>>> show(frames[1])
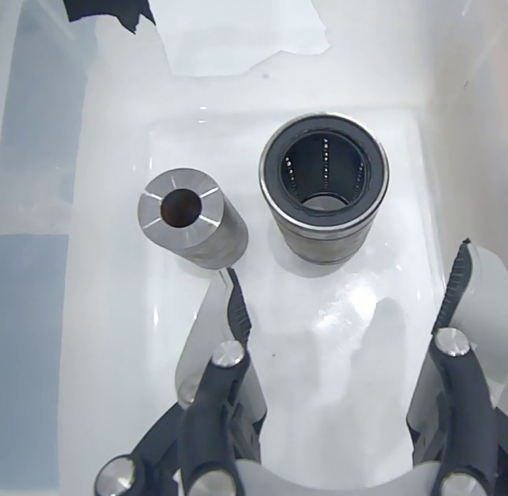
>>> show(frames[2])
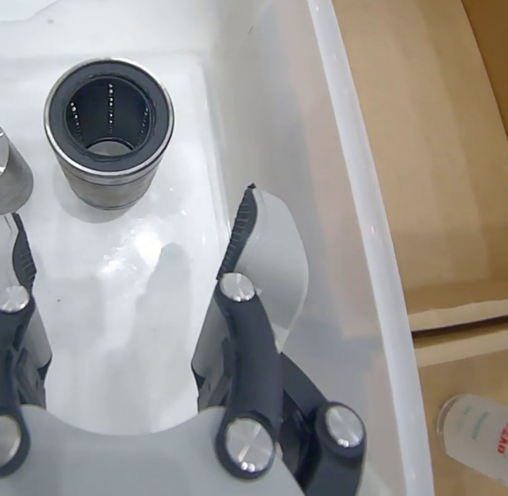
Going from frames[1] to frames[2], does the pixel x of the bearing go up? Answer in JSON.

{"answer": "no"}

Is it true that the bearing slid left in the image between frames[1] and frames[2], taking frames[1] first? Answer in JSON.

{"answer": "yes"}

